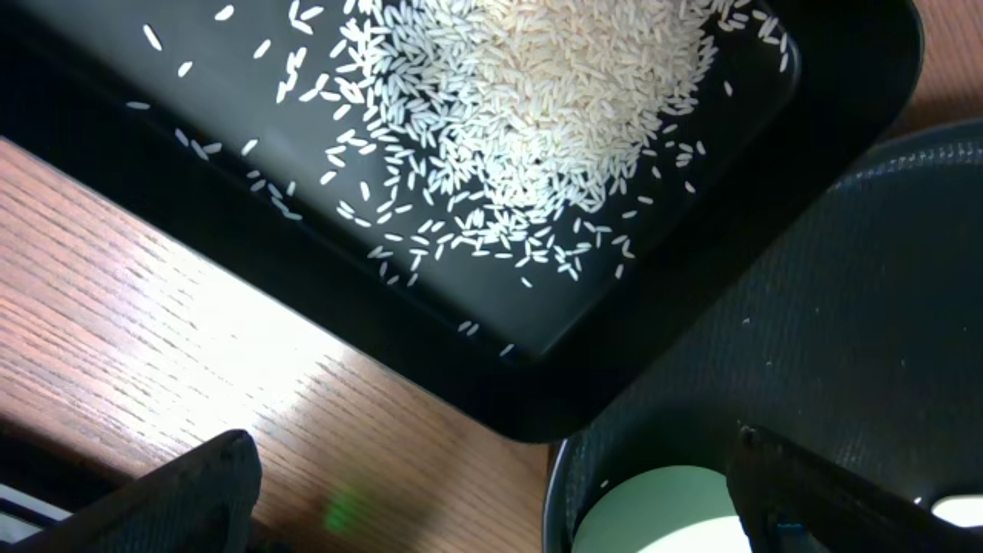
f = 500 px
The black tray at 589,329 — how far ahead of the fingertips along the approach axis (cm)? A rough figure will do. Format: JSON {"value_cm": 11}
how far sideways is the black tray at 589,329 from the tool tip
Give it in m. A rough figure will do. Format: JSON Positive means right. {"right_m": 0.04}
